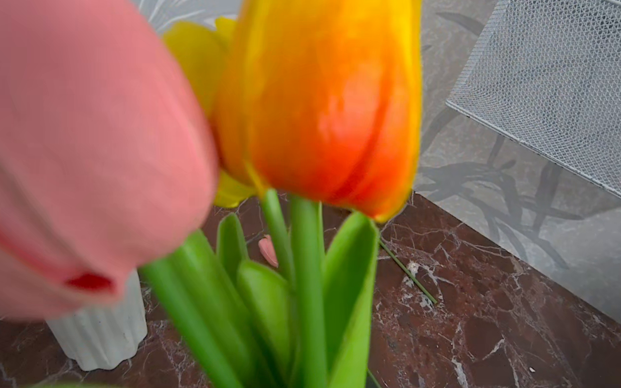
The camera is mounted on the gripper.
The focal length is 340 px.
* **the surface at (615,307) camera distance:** 62.7 cm
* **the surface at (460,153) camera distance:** 67.4 cm
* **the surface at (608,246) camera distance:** 59.4 cm
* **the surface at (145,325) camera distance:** 37.5 cm
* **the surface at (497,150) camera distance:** 63.5 cm
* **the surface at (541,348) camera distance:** 50.5 cm
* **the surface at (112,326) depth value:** 30.8 cm
